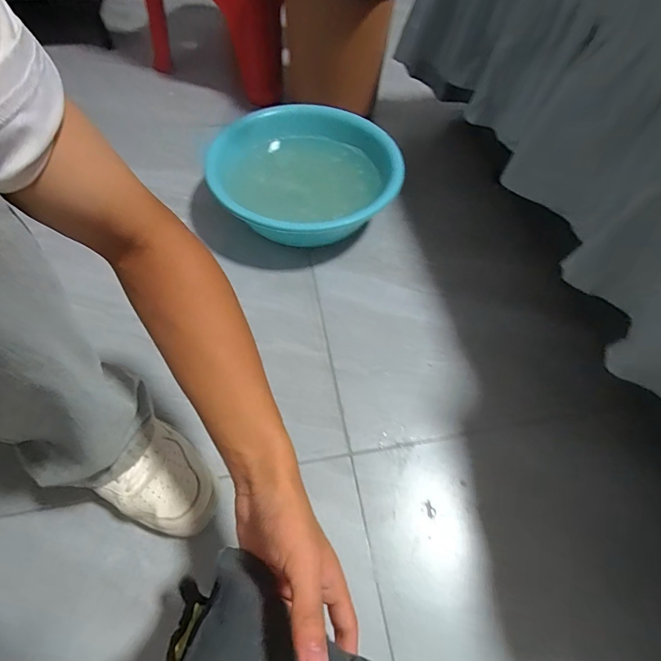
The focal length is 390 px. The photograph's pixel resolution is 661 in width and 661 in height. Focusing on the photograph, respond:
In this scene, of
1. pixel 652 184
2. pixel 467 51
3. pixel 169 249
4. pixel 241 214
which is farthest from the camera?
pixel 467 51

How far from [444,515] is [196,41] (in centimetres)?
142.4

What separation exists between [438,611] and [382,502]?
129mm

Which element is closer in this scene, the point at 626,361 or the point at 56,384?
the point at 56,384

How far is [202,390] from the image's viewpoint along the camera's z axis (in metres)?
0.321

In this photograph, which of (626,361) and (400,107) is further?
(400,107)

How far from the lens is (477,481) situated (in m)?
0.526

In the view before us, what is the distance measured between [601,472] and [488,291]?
31.4 cm

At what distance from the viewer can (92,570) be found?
0.451 metres

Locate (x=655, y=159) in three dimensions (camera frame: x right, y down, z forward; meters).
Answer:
(0.363, -0.192, 0.432)

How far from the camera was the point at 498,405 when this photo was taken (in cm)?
58.7

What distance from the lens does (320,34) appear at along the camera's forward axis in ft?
2.789

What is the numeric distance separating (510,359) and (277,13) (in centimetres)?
87.6

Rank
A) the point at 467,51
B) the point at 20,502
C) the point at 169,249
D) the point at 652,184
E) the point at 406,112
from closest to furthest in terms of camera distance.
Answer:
the point at 169,249, the point at 652,184, the point at 20,502, the point at 467,51, the point at 406,112

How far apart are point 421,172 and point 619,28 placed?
0.680 meters

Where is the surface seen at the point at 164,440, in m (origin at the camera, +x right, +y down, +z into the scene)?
(-0.209, 0.138, 0.485)

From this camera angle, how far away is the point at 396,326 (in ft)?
2.128

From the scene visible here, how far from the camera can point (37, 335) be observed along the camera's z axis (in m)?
0.238

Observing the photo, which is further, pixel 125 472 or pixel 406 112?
pixel 406 112

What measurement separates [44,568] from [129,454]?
0.572ft

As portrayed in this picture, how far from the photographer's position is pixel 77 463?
37.4 centimetres

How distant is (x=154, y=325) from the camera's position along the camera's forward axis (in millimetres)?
327

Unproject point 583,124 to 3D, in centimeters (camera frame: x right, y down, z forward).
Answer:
(34.6, -28.3, 53.0)
